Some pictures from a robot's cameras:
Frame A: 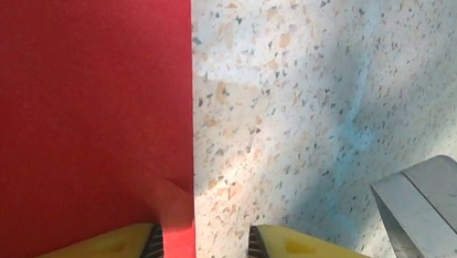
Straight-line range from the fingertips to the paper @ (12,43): 5.9 cm.
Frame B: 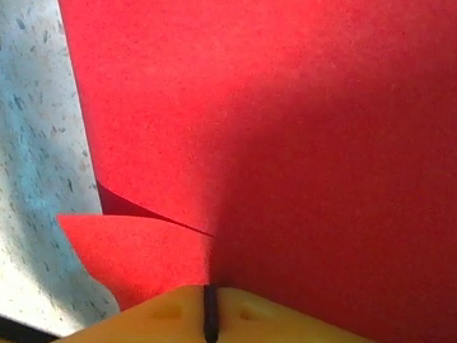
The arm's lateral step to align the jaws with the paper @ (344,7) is 1.5 cm right.
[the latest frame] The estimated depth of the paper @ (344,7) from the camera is 5.7 cm.
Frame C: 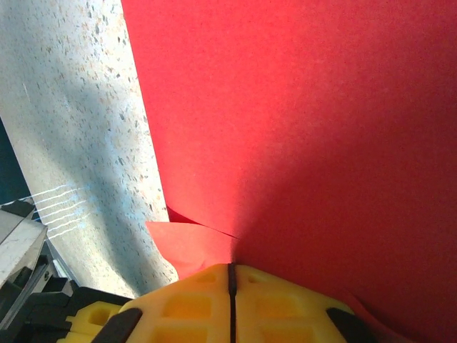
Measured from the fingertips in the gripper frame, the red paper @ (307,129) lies 1.5 cm right, 5.5 cm up and 1.3 cm back.
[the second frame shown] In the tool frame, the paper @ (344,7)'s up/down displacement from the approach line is 5.9 cm up.
